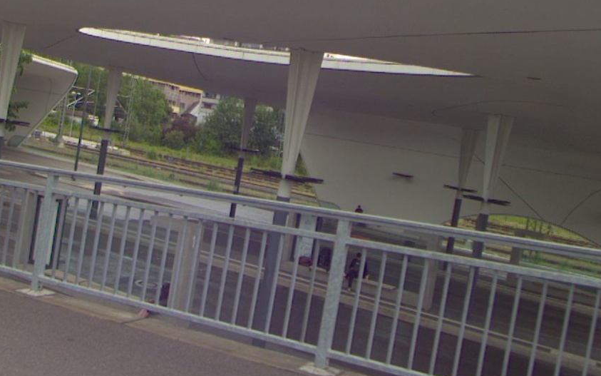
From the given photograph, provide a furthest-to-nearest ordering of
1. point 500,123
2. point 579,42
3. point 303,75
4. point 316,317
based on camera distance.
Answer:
point 500,123, point 316,317, point 303,75, point 579,42

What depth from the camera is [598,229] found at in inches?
1664

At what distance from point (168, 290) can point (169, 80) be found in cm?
1849

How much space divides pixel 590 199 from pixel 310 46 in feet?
105

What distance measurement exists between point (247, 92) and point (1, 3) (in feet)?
58.8

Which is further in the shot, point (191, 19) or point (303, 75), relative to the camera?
point (303, 75)

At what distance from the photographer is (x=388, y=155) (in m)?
46.9

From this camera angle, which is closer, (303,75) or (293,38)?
(293,38)

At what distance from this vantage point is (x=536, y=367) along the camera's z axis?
20.7 metres

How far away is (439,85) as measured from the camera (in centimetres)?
2245

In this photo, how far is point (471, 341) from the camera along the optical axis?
22030 millimetres

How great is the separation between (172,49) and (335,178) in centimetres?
2424

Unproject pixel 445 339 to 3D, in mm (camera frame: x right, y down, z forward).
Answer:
(4215, 4319, 21713)

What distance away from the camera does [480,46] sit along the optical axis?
1208 cm

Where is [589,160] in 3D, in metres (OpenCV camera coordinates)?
(15.89, -1.49, 41.73)

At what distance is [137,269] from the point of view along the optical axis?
5181mm

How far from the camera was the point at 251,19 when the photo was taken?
13248mm

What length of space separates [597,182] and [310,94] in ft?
102

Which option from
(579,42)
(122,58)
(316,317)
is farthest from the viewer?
(122,58)

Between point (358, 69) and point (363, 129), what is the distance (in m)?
23.7

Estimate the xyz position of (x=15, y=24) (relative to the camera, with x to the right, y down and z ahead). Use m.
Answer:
(-8.18, -4.51, 19.22)

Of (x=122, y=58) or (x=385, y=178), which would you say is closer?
(x=122, y=58)

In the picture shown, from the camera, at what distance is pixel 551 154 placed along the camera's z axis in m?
42.4
